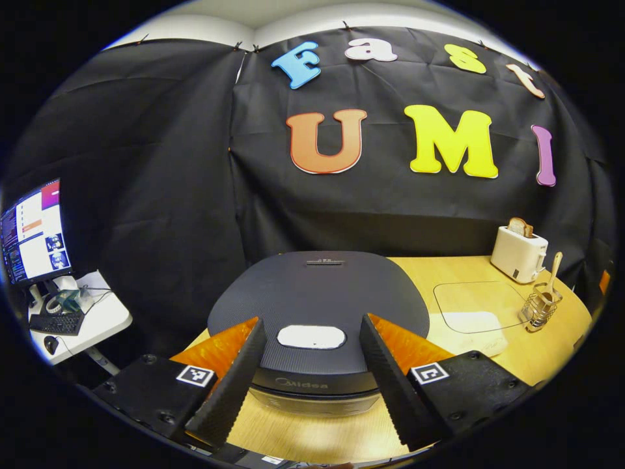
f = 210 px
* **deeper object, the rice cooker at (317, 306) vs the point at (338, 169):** The point at (338, 169)
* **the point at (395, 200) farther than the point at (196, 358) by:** 581 mm
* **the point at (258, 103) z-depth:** 722 mm
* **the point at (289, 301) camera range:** 187 mm
